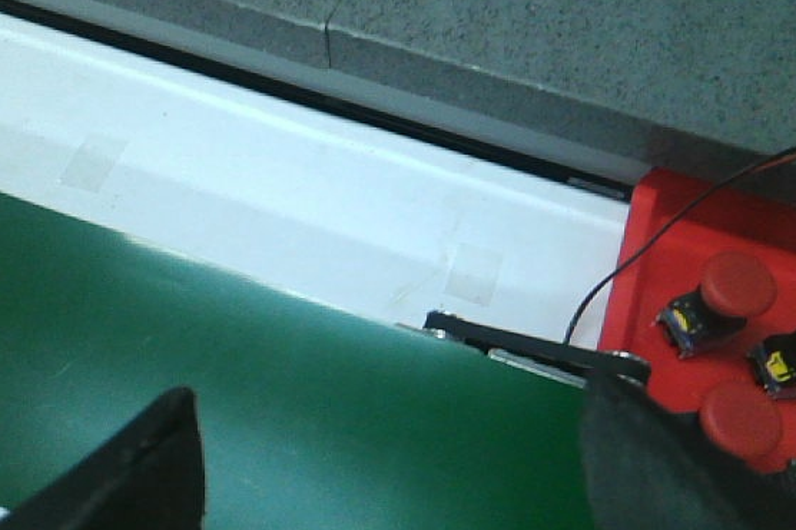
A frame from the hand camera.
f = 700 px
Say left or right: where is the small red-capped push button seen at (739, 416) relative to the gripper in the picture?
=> right
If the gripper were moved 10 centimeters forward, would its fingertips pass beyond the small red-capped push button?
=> no
